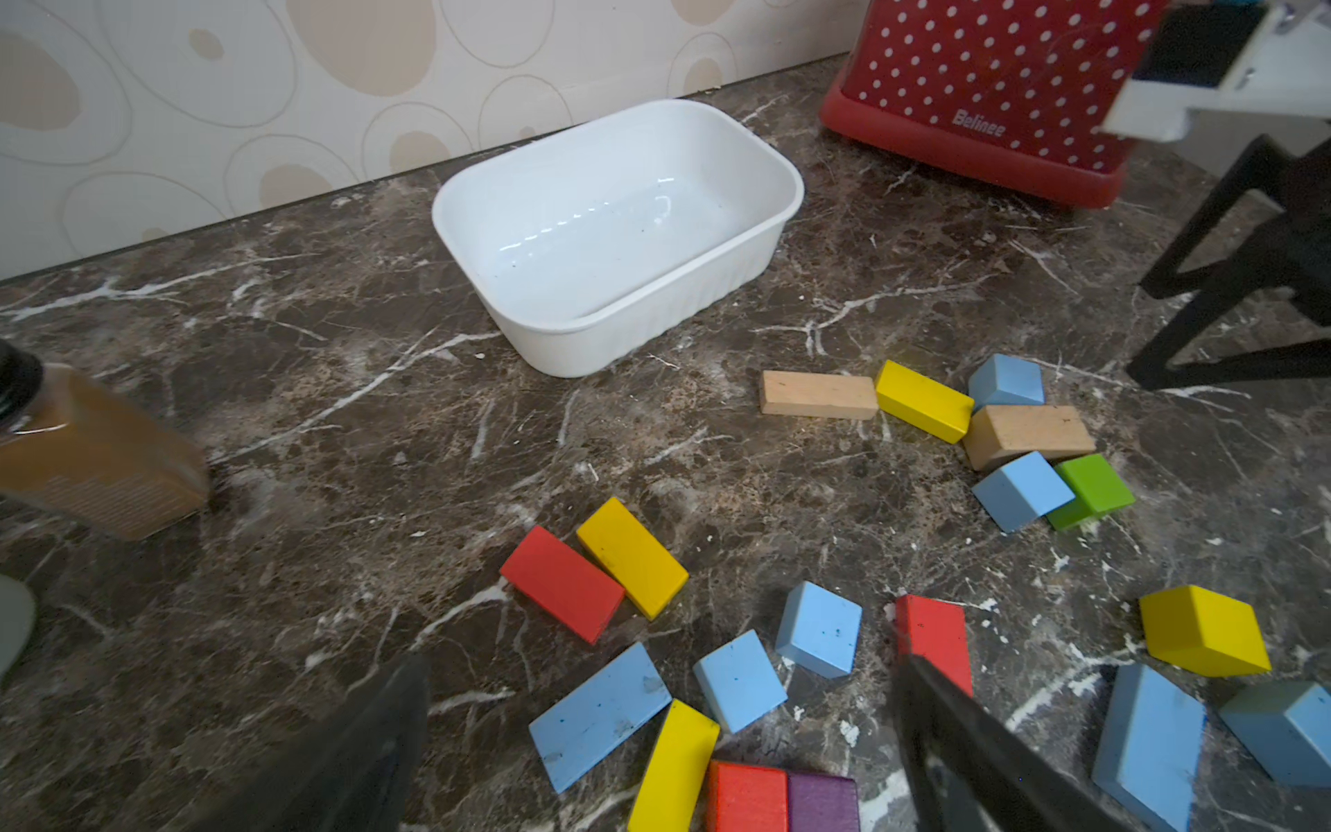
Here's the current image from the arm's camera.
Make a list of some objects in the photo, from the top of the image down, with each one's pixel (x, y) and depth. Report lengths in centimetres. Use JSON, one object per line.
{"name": "white plastic container", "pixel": [586, 243], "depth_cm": 38.4}
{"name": "blue wooden block", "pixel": [1002, 379], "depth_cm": 30.1}
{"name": "natural wood block", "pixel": [783, 393], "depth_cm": 30.7}
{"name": "yellow wooden block", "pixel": [927, 404], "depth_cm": 30.8}
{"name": "natural wood block", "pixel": [997, 435], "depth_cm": 28.2}
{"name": "blue wooden block", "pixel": [1027, 488], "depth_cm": 26.4}
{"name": "green wooden block", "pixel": [1099, 491], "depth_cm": 26.5}
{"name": "yellow wooden block", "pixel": [649, 575], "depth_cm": 24.5}
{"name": "red wooden block", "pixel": [563, 583], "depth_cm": 24.0}
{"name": "blue wooden block", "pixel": [819, 629], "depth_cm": 22.1}
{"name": "red wooden block", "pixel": [934, 631], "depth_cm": 23.7}
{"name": "blue wooden block", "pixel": [739, 681], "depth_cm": 20.8}
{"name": "blue wooden block", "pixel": [577, 733], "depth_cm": 20.8}
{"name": "blue wooden block", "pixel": [1148, 755], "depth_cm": 21.6}
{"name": "yellow wooden block", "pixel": [667, 798], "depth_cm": 19.9}

